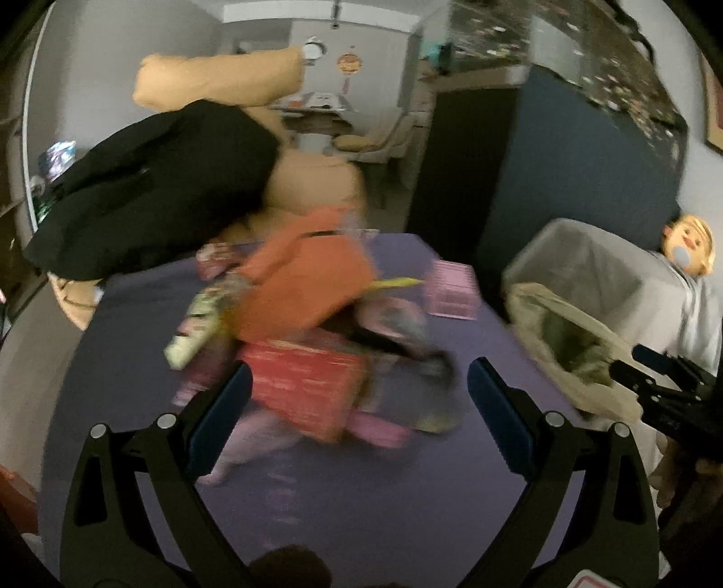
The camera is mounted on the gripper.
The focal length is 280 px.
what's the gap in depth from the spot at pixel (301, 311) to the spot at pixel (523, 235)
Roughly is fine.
About 26 centimetres
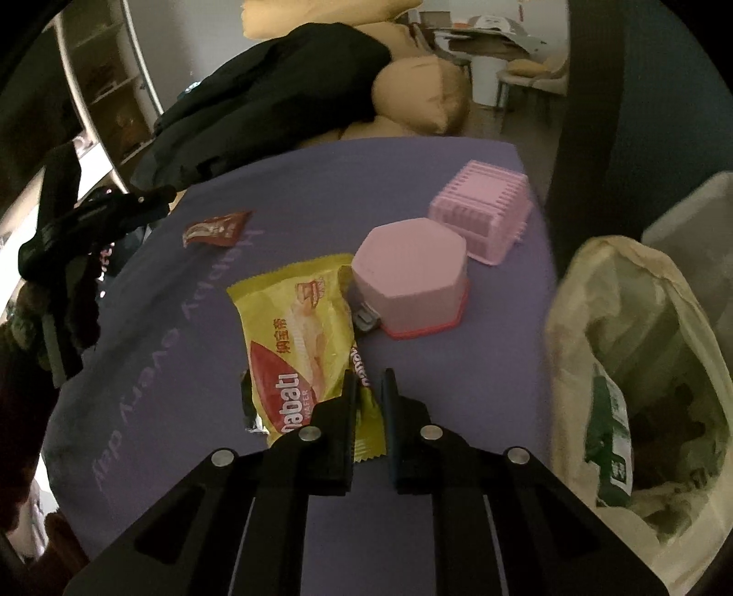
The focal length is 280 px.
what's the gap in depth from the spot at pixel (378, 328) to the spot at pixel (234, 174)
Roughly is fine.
About 22 centimetres
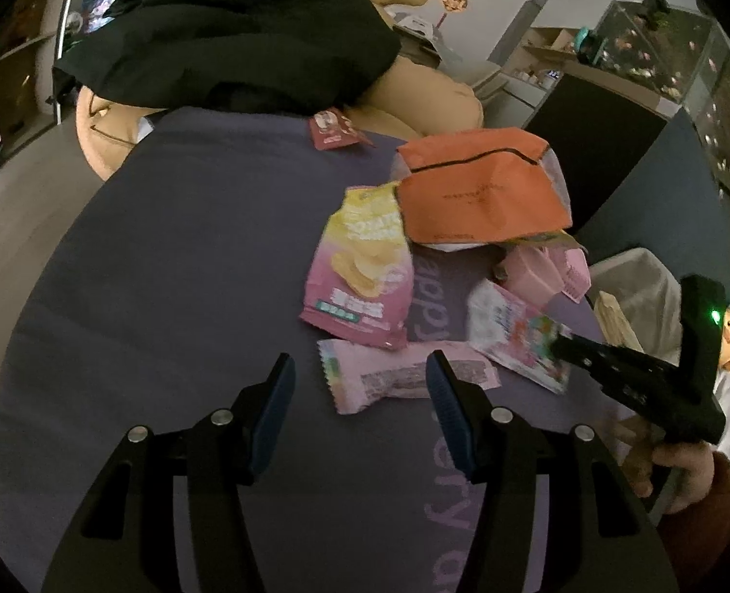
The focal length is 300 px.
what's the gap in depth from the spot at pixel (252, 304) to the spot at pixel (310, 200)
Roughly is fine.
About 7 centimetres
